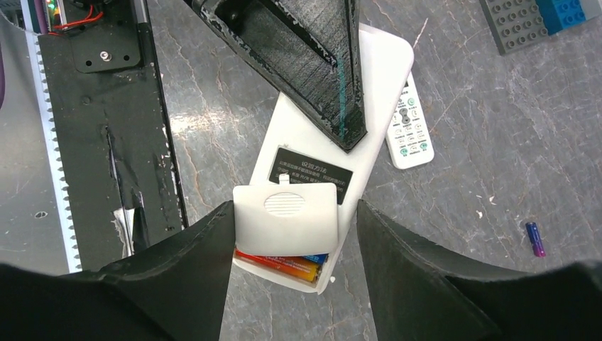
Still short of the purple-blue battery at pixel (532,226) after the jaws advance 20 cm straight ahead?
nope
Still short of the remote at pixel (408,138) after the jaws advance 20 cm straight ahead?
nope
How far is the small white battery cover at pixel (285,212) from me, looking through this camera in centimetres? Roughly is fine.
Along the camera's viewing axis, the small white battery cover at pixel (285,212) is 14 cm out.
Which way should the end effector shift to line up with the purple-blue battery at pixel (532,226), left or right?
Measured against the claw, the purple-blue battery at pixel (532,226) lies right.
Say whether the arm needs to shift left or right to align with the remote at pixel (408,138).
With respect to the fingers, the remote at pixel (408,138) is located on the right.
